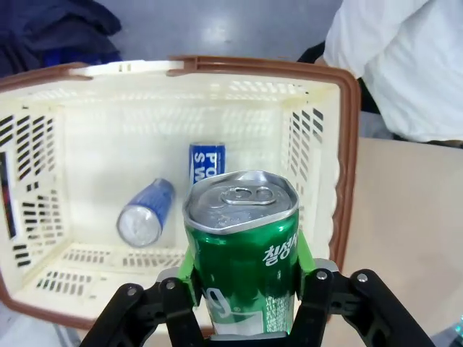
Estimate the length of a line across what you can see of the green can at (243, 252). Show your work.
True span ≈ 4.7 cm
Opposite edges: (192, 252), (296, 252)
Span in pixels = 296 - 192 = 104 px
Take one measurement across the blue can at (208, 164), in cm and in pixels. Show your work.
True span ≈ 4.9 cm
Opposite edges: (189, 164), (225, 164)
Span in pixels = 225 - 189 = 36 px
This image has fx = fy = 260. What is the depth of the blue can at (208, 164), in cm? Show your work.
Distance from the camera = focal length × true span / span in pixels = 260 × 4.9 / 36 = 35.4 cm
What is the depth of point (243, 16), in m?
1.09
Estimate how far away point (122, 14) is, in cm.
103.7
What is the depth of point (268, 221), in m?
0.10
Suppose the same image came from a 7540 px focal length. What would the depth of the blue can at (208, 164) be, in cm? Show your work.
Distance from the camera = focal length × true span / span in pixels = 7540 × 4.9 / 36 = 1026.3 cm
